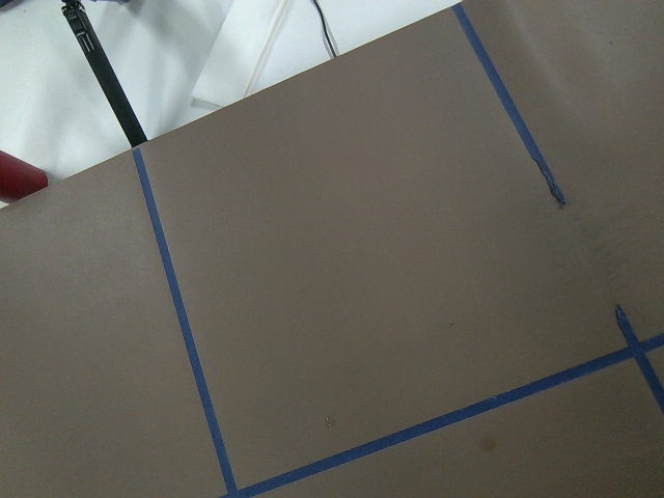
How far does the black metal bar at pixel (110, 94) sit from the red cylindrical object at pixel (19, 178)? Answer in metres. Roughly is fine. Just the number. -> 0.17
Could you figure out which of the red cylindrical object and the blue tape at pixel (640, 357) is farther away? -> red cylindrical object
